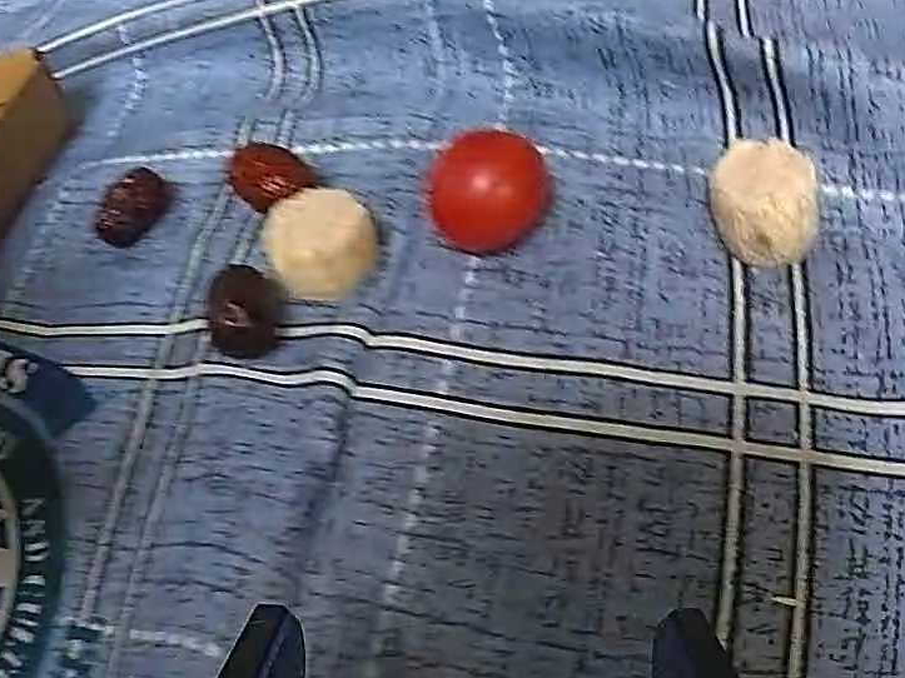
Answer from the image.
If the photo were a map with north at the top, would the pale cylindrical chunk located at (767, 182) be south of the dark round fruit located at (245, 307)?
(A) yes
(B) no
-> B
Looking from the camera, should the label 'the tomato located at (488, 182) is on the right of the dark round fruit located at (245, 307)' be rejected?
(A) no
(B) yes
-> A
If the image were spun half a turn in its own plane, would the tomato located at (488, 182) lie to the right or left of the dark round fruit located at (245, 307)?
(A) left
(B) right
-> A
